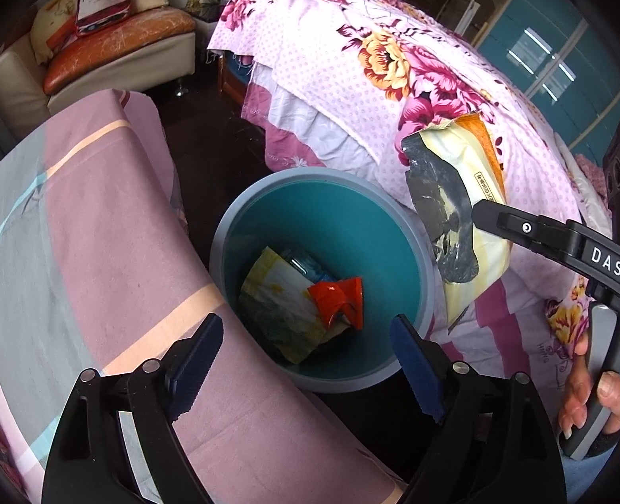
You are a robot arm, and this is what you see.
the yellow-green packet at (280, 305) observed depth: 316 millimeters
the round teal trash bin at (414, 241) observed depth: 269 millimeters
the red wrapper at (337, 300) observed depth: 308 millimeters
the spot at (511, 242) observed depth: 117 millimeters
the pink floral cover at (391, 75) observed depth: 252 millimeters
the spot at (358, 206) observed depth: 301 millimeters
